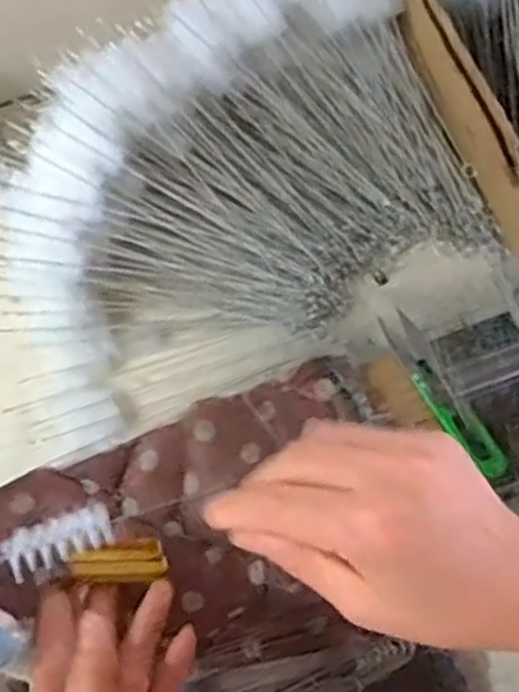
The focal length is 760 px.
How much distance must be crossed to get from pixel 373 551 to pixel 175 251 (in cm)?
29.9

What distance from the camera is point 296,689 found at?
0.443 metres

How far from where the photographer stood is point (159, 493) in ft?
1.449

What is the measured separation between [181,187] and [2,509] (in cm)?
23.2

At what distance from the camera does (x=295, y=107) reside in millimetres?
546

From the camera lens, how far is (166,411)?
0.513 meters

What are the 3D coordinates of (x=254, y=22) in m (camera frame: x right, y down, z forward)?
(-0.004, -0.220, 0.531)

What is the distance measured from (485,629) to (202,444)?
0.677 feet

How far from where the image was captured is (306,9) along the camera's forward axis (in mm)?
534

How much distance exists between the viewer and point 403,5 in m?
0.542

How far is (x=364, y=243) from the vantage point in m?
0.548

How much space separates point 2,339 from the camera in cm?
52.9

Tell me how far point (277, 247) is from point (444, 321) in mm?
130

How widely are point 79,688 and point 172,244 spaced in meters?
0.291

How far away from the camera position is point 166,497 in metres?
0.441

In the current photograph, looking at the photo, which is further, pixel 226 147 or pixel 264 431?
pixel 226 147

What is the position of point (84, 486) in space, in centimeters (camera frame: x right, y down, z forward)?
(-10.2, 8.3, 44.4)

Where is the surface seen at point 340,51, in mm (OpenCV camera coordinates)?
(56, -204, 540)

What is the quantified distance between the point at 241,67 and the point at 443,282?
0.674 ft

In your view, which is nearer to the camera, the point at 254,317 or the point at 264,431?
the point at 264,431
